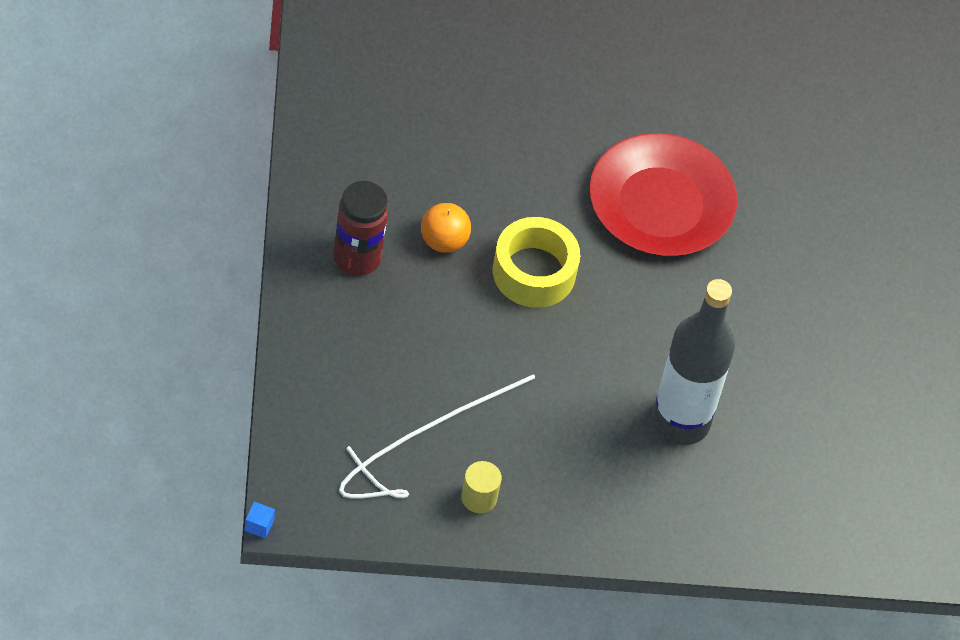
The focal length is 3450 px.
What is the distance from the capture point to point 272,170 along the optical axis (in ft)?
14.755

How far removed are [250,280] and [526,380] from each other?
0.905m

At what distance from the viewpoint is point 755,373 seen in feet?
14.448

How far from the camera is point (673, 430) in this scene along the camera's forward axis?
431.1 cm

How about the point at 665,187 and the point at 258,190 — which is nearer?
the point at 665,187

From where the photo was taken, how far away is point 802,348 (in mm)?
4432

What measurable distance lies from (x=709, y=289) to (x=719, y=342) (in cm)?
9.0

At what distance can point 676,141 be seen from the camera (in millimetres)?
4563

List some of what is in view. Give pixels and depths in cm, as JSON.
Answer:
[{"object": "block", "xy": [259, 520], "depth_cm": 418.3}, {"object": "bottle", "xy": [695, 370], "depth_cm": 418.8}]

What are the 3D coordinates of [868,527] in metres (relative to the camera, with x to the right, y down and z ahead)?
(0.485, 0.259, 4.298)

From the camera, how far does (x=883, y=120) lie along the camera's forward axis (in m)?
4.643

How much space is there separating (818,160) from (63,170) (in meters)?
1.255

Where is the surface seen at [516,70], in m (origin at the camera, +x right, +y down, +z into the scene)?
(0.049, -0.335, 4.626)

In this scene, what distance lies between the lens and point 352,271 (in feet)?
14.464

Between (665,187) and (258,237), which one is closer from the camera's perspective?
(665,187)

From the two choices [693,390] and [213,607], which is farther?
[213,607]

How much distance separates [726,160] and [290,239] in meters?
0.599

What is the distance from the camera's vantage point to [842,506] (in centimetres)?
431.0
